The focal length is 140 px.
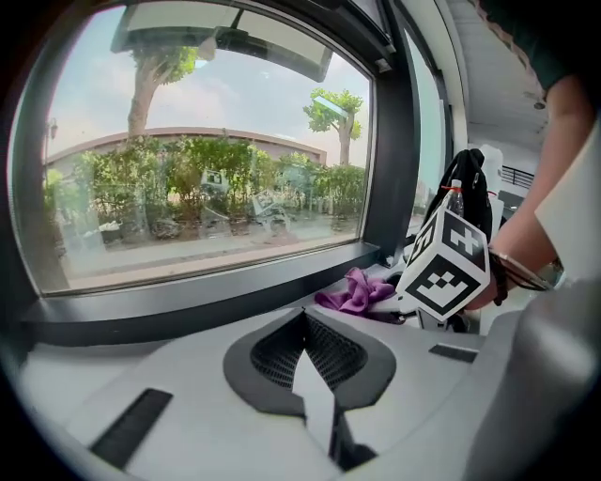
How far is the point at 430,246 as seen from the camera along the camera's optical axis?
8.5cm

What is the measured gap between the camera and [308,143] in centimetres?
26.9

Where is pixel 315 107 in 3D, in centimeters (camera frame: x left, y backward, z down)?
(-3.0, -24.7, -29.3)

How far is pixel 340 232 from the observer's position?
0.40m

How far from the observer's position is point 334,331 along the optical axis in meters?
0.07

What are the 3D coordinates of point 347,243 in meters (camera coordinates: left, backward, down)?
(-0.140, -0.414, 0.014)

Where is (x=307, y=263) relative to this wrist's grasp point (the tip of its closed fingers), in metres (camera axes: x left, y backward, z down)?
(-0.004, -0.172, -0.004)

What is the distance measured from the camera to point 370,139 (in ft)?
1.16

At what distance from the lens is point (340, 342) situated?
0.211ft

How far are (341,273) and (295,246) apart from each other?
4.77 inches

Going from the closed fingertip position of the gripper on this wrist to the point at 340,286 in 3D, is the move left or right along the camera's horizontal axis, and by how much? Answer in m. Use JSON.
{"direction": "right", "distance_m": 0.078}

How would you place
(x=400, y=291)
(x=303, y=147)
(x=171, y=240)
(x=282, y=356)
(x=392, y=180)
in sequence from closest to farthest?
1. (x=282, y=356)
2. (x=400, y=291)
3. (x=171, y=240)
4. (x=303, y=147)
5. (x=392, y=180)

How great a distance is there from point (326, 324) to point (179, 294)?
0.677 ft

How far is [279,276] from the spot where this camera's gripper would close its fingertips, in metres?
0.13

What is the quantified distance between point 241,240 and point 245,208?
2.41 inches

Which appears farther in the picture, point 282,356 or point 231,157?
point 231,157

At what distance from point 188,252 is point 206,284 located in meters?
0.07

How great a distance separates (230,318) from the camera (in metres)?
0.18

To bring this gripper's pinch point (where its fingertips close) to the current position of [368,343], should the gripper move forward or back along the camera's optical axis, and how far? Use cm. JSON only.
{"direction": "back", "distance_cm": 5.4}

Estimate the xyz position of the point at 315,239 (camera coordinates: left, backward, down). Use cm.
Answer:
(-3.4, -35.6, 0.0)

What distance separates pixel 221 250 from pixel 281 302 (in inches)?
5.56

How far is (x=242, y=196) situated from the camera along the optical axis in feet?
0.76

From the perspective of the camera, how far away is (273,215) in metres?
0.28

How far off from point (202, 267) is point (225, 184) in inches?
5.88

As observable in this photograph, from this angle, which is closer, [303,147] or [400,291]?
[400,291]

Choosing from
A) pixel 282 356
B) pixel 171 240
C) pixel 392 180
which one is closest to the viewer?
pixel 282 356
